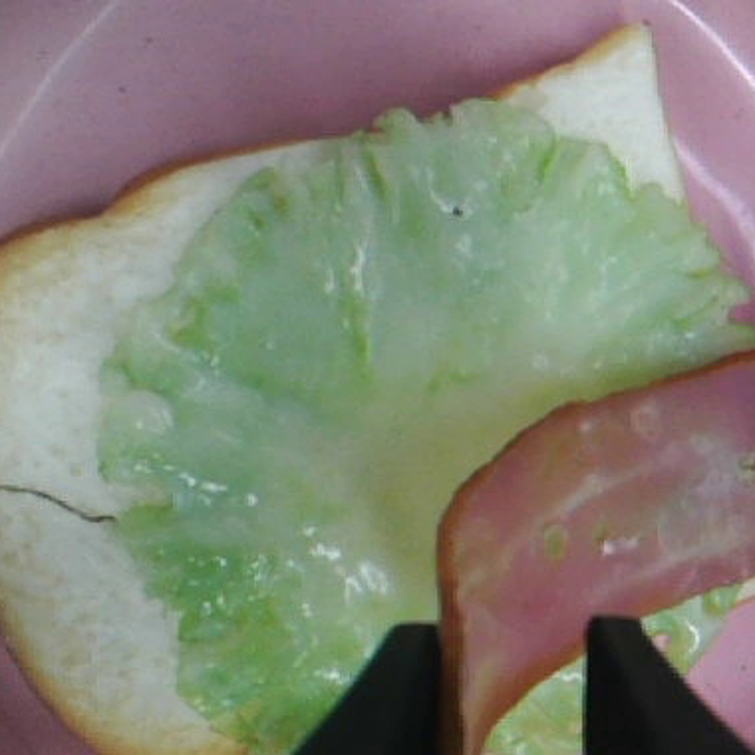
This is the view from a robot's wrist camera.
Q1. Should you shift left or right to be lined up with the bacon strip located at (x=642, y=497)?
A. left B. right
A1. B. right

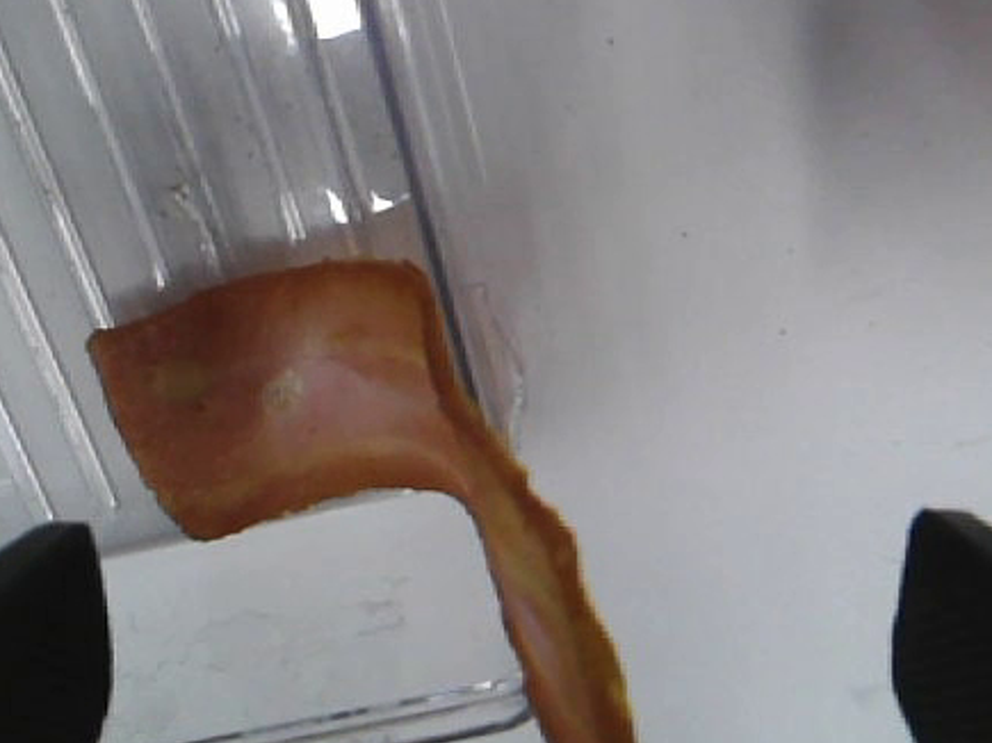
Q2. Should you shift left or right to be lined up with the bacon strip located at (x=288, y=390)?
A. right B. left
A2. B. left

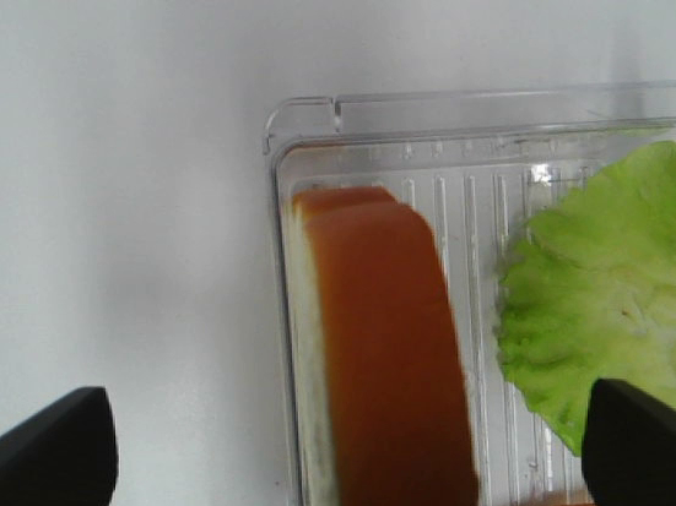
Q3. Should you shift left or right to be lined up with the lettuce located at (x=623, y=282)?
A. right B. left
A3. A. right

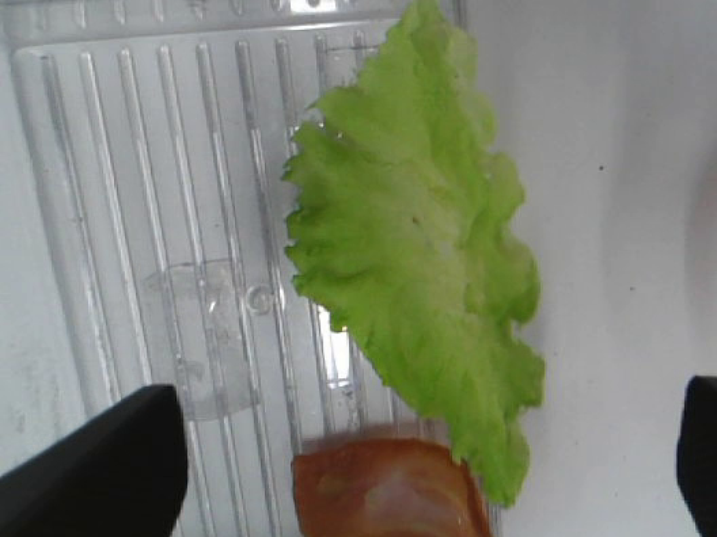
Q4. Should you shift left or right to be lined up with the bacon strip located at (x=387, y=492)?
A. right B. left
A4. B. left

